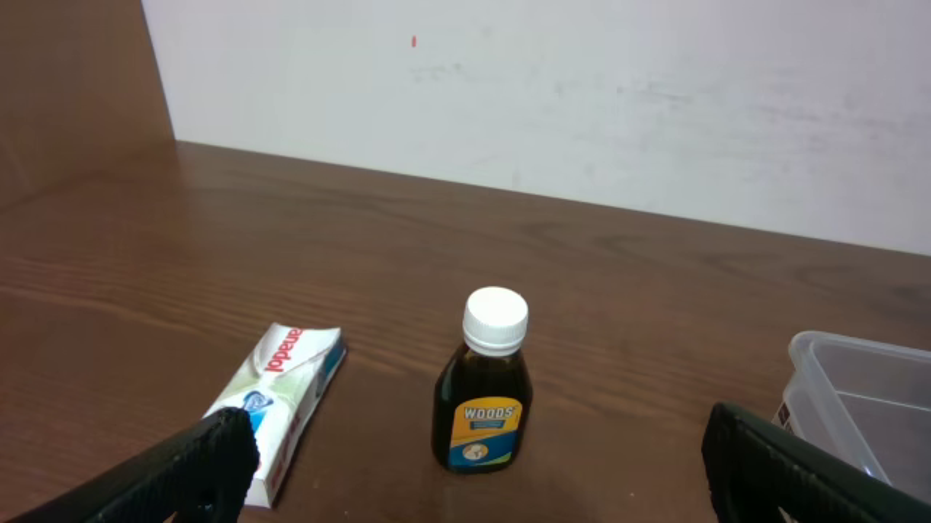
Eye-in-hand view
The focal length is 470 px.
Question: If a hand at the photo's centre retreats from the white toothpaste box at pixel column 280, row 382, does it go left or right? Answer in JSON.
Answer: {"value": "right"}

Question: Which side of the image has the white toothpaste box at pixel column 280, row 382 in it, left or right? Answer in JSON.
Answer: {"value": "left"}

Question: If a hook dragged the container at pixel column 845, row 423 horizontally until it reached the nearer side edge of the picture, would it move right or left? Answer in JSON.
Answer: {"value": "right"}

